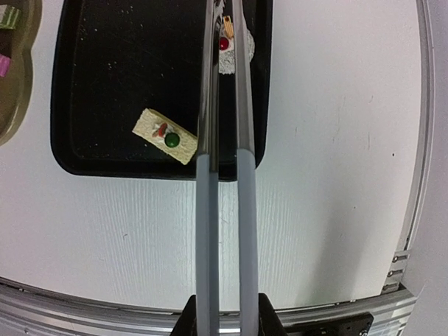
Query: Which way and how far, on each of its three axes, should the hand travel to reach the black tray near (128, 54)?
1. left: 11 cm, then up: 10 cm, then forward: 22 cm
2. right: 11 cm, then up: 10 cm, then forward: 22 cm
3. right: 11 cm, then down: 10 cm, then forward: 22 cm
4. left: 11 cm, then down: 10 cm, then forward: 22 cm
Result: 1.
